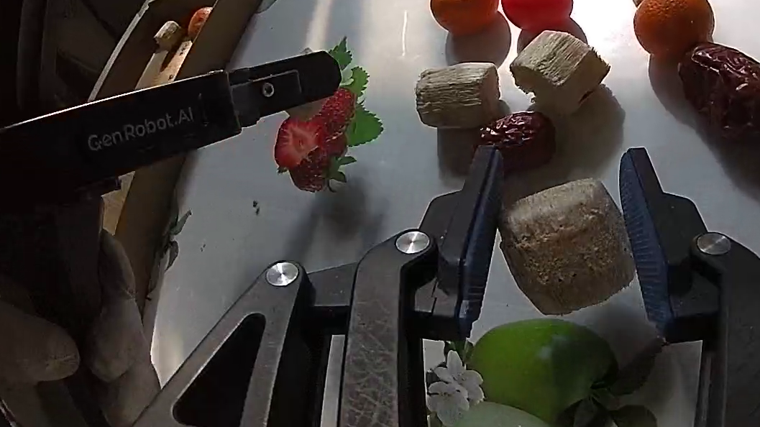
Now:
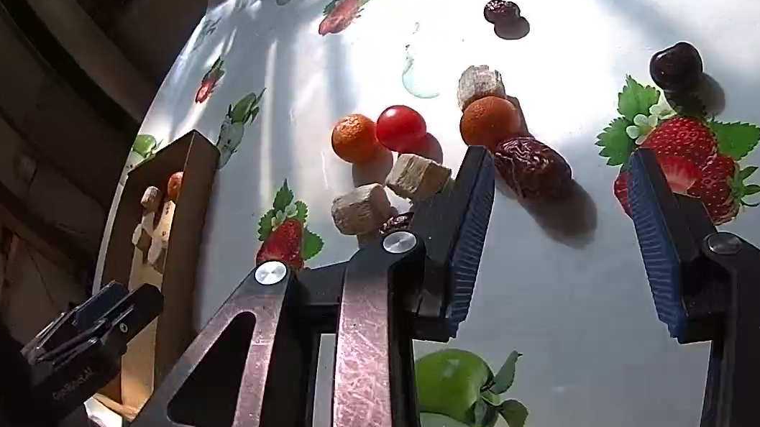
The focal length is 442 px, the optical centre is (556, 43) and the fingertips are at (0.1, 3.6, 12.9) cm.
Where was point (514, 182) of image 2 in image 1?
[710, 104]
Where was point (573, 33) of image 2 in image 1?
out of view
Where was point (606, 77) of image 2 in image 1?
out of view
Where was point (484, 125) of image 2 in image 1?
[680, 18]
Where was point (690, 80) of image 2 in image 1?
out of view
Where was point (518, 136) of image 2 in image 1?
[710, 46]
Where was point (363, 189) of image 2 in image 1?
[472, 67]
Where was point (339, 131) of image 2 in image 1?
out of view
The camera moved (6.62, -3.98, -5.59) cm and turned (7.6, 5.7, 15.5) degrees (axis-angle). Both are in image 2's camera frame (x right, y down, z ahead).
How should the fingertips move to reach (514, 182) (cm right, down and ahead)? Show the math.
Same point in image 1: (710, 104)
Lens distortion: small
Without the rotation = (710, 104) rotated by (-7.6, -5.7, -15.5) degrees = (684, 124)
Disparity in x = 684 - 514 = 170 px
Pixels from centre = 684 - 556 = 128 px
Depth = (focal length * move right - pixels from centre * move ahead) / disparity = (442 * 6.62 - 128 * (-5.59)) / 170 = (2926.04 - (-715.52)) / 170 = 3641.56 / 170 = 21.4 cm
Right of the camera: about -2.1 cm
Down from the camera: about 7.0 cm
From the fingertips = (right, down, depth) - fingertips = (-2.1, 7.0, 21.4) - (0.1, 3.6, 12.9) = (-2.2, 3.4, 8.5) cm
Is that point where the fingertips would close? no
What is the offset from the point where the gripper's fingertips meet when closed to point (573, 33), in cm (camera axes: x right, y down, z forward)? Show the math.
Same point in image 1: out of view, so can't triangulate
Depth: about 28.1 cm
Right of the camera = (x - centre x) * depth / focal length = (573 - 556) * 28.1 / 442 = 1.1 cm
Down from the camera = (y - centre y) * depth / focal length = (33 - 43) * 28.1 / 442 = -0.6 cm
From the fingertips = (right, down, depth) - fingertips = (1.1, -0.6, 28.1) - (0.1, 3.6, 12.9) = (1.0, -4.2, 15.2) cm
Is that point where the fingertips would close? no
